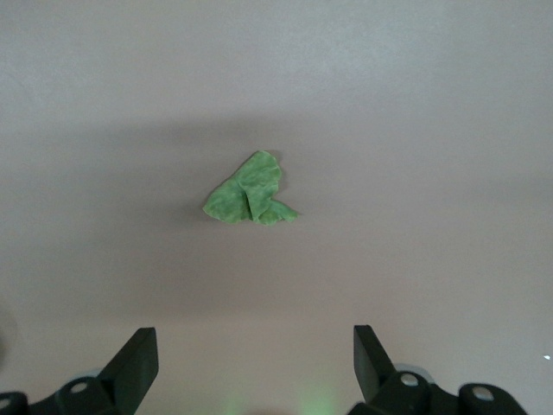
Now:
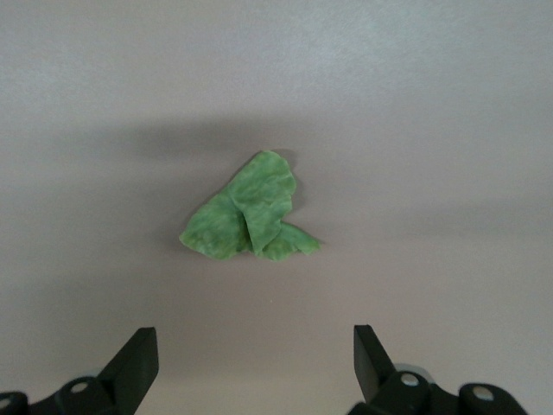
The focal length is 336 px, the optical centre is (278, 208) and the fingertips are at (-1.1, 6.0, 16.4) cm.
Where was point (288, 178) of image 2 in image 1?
[276, 169]
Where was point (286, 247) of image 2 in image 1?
[274, 216]
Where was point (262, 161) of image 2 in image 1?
[258, 157]
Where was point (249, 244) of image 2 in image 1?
[249, 213]
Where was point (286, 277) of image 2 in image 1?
[274, 237]
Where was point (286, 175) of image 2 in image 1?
[274, 167]
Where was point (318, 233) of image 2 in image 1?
[297, 207]
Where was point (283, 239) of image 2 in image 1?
[273, 211]
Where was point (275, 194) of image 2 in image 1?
[267, 180]
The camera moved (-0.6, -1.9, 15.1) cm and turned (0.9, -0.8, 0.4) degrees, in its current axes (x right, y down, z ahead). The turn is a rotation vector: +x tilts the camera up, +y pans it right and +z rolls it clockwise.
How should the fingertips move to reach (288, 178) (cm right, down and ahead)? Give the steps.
Same point in image 1: (276, 169)
Lens distortion: small
With the camera's turn undone = (276, 169) rotated by (-0.9, 0.8, -0.4) degrees = (280, 174)
Disparity in x = 280 − 288 = -8 px, too small to triangulate
Depth by eye ≈ 29.8 cm
Right of the camera = (x − centre x) × depth / focal length = (288 − 278) × 29.8 / 336 = 0.9 cm
Down from the camera = (y − centre y) × depth / focal length = (178 − 208) × 29.8 / 336 = -2.7 cm
From the fingertips = (right, down, depth) − fingertips = (0.9, -2.7, 29.8) − (-1.1, 6.0, 16.4) = (2.0, -8.7, 13.4) cm
Would the fingertips close on that exact spot? no
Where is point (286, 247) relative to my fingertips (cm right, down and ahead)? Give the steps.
Same point in image 1: (274, 216)
Lens distortion: small
With the camera's turn undone = (274, 216) rotated by (-0.9, 0.8, -0.4) degrees = (279, 221)
Disparity in y = 221 − 247 = -26 px
Pixels from centre = 221 − 208 = 13 px
Depth = (focal length × move down − pixels from centre × move ahead) / disparity = (336 × (-1.9) − 13 × 15.1) / (-26) = (-638.4 − 196.3) / (-26) = -834.7 / (-26) = 32.1 cm
Right of the camera = (x − centre x) × depth / focal length = (286 − 278) × 32.1 / 336 = 0.8 cm
Down from the camera = (y − centre y) × depth / focal length = (247 − 208) × 32.1 / 336 = 3.7 cm
From the fingertips = (right, down, depth) − fingertips = (0.8, 3.7, 32.1) − (-1.1, 6.0, 16.4) = (1.9, -2.3, 15.7) cm
Would the fingertips close on that exact spot? no
